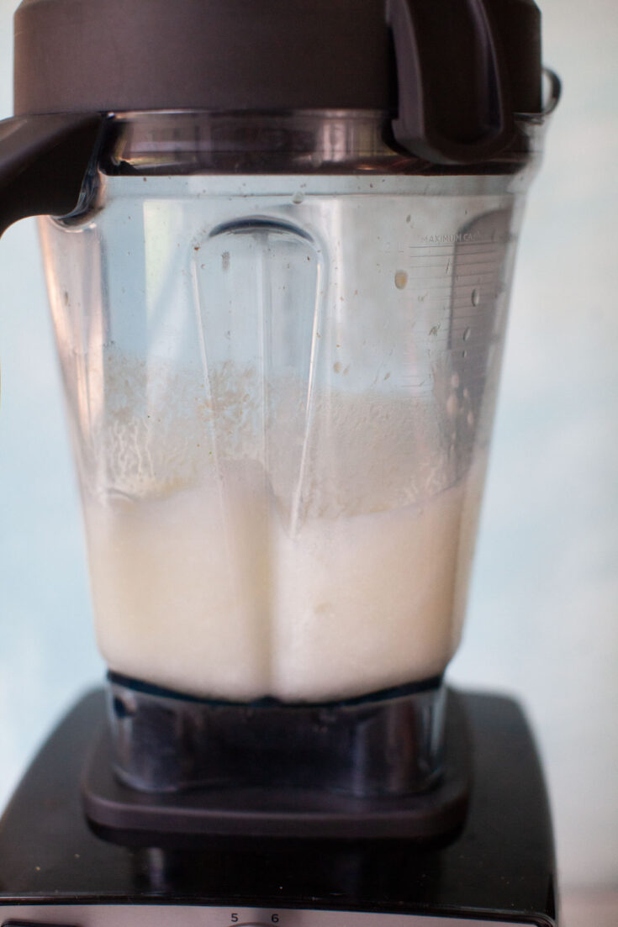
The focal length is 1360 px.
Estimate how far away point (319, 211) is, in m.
0.469
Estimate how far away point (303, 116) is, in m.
0.445
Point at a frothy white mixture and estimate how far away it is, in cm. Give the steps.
Location: (277, 586)
Opposite edges: (94, 583), (464, 586)
Apparent size = √((464 − 94)² + (586 − 583)²) = 370 px
Physical size ≈ 13.7 cm
Depth = focal length × physical size / apparent size = 1360 × 13.7 / 370 = 50.4 cm
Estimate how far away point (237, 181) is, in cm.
46.3
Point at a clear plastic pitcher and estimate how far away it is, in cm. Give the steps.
Location: (282, 395)
Opposite edges: (277, 696), (287, 117)
Apparent size = √((287 − 277)² + (696 − 117)²) = 579 px
Physical size ≈ 20.8 cm
Depth = focal length × physical size / apparent size = 1360 × 20.8 / 579 = 48.9 cm
